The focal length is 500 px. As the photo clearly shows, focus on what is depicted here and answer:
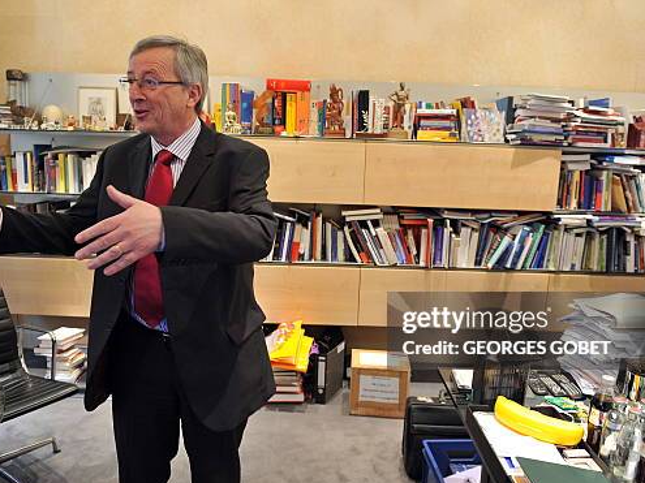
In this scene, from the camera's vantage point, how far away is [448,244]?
3.19m

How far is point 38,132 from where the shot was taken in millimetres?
3154

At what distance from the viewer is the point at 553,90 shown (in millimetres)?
3373

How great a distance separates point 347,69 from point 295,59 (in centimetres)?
35

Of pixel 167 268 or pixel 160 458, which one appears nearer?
pixel 167 268

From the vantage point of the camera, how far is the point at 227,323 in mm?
1311

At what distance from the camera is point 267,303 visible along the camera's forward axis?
3.17 metres

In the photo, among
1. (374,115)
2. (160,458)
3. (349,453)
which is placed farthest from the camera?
(374,115)

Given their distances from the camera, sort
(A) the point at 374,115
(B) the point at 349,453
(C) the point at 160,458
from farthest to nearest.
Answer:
(A) the point at 374,115 → (B) the point at 349,453 → (C) the point at 160,458

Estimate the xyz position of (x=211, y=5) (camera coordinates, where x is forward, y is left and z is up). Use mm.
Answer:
(3265, 723, 1538)

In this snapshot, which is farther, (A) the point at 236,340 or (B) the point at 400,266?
(B) the point at 400,266

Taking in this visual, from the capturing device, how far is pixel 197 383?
1.32 m

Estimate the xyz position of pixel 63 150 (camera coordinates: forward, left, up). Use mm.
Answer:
(3206, 1670, 587)

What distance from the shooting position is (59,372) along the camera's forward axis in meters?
3.03

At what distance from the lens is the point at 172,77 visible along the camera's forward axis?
4.19ft

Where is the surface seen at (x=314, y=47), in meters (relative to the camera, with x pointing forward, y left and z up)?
(3.31, 0.05, 1.28)

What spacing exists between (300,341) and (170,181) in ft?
6.26

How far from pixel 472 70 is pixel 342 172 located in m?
1.16

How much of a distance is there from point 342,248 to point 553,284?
53.0 inches

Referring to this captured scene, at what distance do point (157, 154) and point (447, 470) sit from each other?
1.61 meters

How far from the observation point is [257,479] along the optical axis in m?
2.28

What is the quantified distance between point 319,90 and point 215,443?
2466 millimetres
